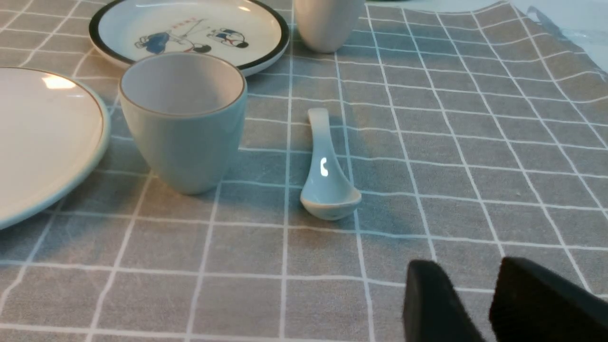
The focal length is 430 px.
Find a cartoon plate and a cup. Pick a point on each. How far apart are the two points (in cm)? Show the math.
Cartoon plate: at (235, 30), depth ≈ 46.9 cm
Cup: at (182, 88), depth ≈ 29.5 cm
Gap in the image plane ≈ 10.0 cm
Depth gap = 46.9 - 29.5 = 17.4 cm
Straight-line distance = sqrt(gap in the image plane^2 + depth gap^2) = sqrt(10.0^2 + 17.4^2) = 20.1 cm
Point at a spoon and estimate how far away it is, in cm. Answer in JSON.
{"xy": [326, 189], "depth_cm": 30.3}
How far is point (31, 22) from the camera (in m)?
0.44
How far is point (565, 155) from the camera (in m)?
0.38
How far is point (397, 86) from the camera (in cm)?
43.4
